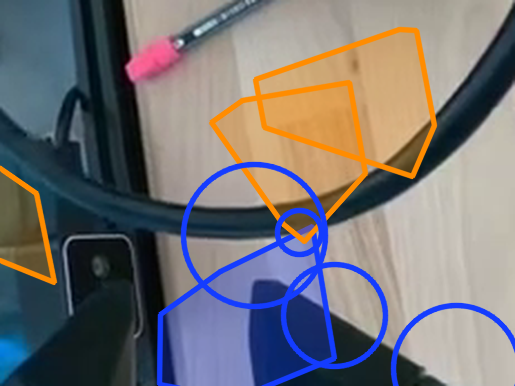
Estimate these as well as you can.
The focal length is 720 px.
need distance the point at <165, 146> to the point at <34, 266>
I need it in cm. 8.0
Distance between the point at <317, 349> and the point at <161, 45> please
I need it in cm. 23.7
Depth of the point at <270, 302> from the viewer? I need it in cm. 9.7
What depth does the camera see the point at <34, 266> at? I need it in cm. 26.3
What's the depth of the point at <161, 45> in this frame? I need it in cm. 30.1
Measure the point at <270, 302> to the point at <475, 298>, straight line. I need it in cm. 18.0
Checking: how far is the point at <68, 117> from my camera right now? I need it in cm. 30.0
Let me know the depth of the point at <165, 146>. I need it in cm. 30.9
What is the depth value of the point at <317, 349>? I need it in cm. 8.2
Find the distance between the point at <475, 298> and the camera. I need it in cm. 26.1
